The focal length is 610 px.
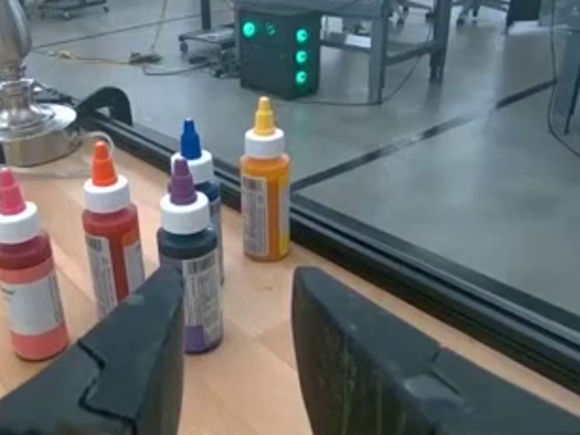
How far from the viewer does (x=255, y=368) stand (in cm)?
36.1

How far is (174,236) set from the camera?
1.086ft

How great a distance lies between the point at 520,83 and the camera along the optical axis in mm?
4436

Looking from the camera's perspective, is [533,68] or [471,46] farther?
[471,46]

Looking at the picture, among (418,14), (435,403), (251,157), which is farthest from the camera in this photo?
(418,14)

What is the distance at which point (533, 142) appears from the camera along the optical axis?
3523 mm

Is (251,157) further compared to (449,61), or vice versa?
(449,61)

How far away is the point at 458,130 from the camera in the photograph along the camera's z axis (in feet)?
11.976

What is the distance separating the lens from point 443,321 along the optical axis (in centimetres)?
40.7

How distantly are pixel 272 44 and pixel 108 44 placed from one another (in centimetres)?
159.0

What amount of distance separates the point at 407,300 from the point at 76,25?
5217 mm

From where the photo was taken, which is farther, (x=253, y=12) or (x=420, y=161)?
(x=253, y=12)

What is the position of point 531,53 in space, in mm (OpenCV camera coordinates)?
(1819, -1268, 5094)

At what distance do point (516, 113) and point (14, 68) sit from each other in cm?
368.7

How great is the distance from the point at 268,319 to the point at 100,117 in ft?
1.405

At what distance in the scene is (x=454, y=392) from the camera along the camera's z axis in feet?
0.234

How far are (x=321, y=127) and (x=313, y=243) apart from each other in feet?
10.605

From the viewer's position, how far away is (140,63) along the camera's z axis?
4638 mm

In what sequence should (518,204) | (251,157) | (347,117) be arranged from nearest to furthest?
(251,157)
(518,204)
(347,117)

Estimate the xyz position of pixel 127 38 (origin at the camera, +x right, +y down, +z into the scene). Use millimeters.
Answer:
(-1360, -1498, 4899)

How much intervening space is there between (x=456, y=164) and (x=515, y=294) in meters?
1.128

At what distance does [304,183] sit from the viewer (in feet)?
9.745

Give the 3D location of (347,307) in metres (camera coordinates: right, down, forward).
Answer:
(0.008, 0.014, 0.097)
